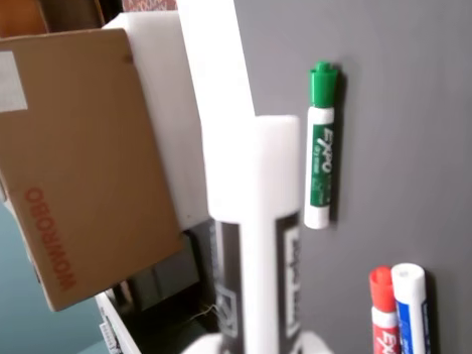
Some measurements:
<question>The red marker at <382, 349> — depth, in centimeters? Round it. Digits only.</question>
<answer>24</answer>
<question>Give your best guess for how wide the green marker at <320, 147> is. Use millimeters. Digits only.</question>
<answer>17</answer>
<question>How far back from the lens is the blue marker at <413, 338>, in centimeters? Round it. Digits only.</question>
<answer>22</answer>
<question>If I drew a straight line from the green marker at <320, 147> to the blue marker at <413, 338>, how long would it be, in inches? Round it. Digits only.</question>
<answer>5</answer>
